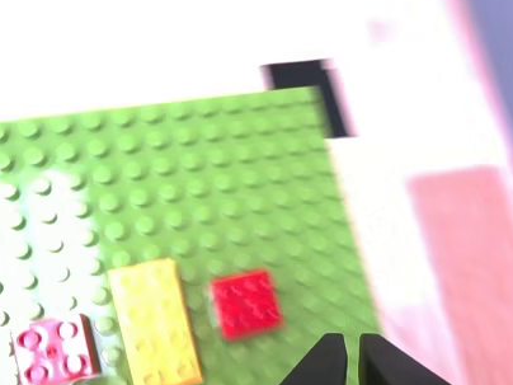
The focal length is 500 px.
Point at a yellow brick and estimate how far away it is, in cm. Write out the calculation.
Pixel: (146, 291)
Edge pixels: (122, 336), (189, 320)
Span in pixels = √((189 - 122)² + (336 - 320)²) = 69 px
True span ≈ 3.3 cm
Depth = focal length · true span / span in pixels = 500 · 3.3 / 69 = 23.9 cm
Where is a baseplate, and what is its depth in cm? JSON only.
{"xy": [19, 211], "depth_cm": 26.2}
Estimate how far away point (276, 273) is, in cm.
29.6
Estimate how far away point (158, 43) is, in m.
0.301
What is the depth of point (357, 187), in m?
0.322
